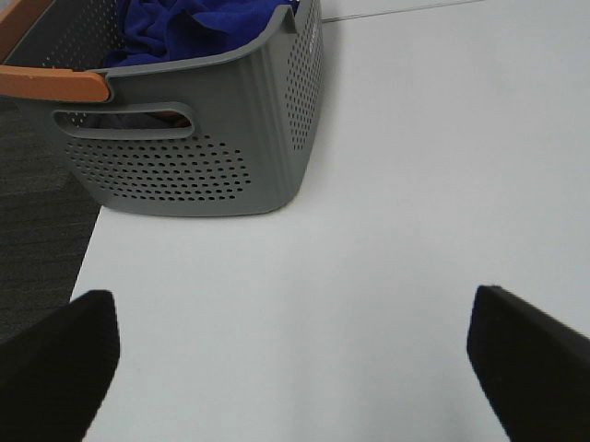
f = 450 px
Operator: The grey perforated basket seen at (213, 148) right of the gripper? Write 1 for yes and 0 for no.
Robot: 0
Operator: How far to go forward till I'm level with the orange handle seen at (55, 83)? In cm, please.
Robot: 24.3 centimetres
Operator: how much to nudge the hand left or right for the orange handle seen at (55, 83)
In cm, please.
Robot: Left 16.9 centimetres
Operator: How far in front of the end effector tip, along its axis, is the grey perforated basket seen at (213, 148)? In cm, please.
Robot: 28.1 centimetres
